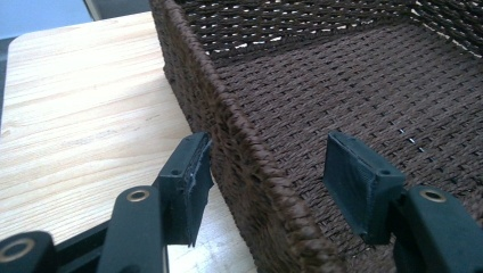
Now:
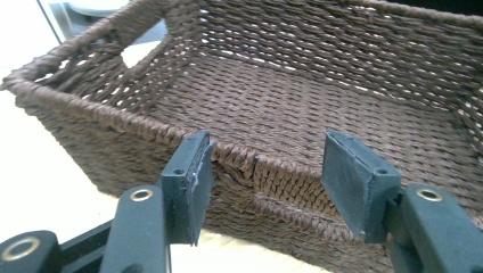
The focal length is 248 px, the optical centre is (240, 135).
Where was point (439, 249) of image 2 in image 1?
on the gripper
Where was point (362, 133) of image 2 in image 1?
[444, 97]
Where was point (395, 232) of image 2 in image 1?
on the gripper
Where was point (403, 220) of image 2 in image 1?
on the gripper
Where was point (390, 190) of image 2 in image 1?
on the gripper
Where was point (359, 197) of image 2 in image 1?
on the gripper
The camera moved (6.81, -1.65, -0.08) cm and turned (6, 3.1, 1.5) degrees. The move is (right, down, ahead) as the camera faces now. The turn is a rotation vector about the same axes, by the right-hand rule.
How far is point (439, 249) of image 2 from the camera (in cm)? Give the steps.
Match in image 1: it moves with the camera, so can't triangulate
Depth by eye ~ 4.9 cm
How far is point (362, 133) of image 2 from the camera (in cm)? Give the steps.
Match in image 1: (444, 97)
Lens distortion: small
With the camera's turn undone = (444, 97) rotated by (-6, -3.1, -1.5) degrees = (420, 119)
Shift in x = 420 - 362 = 58 px
Pixels from centre = 420 - 240 = 180 px
Depth = (focal length * move right - pixels from centre * move ahead) / shift = (248 * 6.81 - 180 * (-0.08)) / 58 = (1688.88 - (-14.4)) / 58 = 1703.28 / 58 = 29.4 cm
